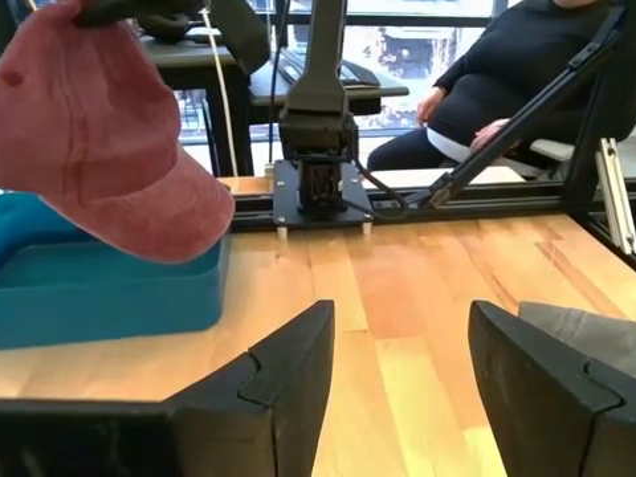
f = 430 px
Input: Tell me the sideways distance I'd have to cover to line up with the blue bin at pixel column 62, row 286. No need to be exact.
Output: Left 0.24 m.
Input: Need to align with the dark red hat at pixel column 89, row 133: what's my horizontal and vertical correction? No need to be exact.
Output: Left 0.20 m and up 0.03 m.
